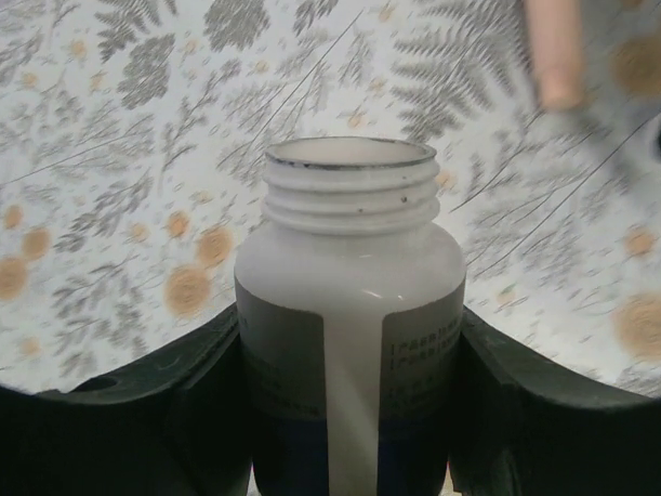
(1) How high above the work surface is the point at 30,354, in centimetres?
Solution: about 0 centimeters
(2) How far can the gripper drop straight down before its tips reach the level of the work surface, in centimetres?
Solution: about 18 centimeters
